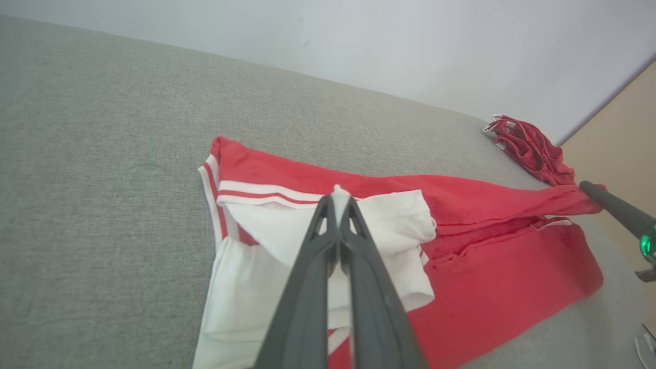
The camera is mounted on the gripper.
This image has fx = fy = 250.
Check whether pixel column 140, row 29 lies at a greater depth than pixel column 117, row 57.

Yep

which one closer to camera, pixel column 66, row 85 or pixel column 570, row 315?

Pixel column 66, row 85

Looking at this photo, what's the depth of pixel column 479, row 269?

Approximately 0.210 m

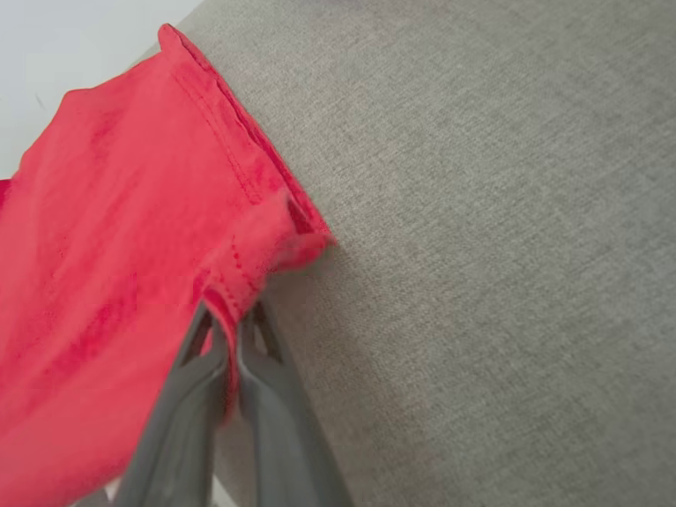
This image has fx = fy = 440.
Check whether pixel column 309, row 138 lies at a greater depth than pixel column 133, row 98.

Nope

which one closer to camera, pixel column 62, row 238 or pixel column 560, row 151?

Pixel column 560, row 151

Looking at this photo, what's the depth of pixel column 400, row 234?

Approximately 0.144 m

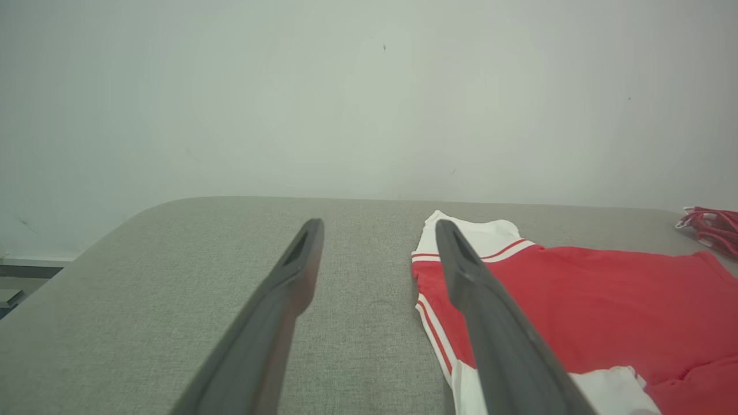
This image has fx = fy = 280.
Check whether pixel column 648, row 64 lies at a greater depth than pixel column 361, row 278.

Yep

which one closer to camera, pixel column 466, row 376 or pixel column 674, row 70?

Pixel column 466, row 376

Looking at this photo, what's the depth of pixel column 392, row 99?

Approximately 0.582 m

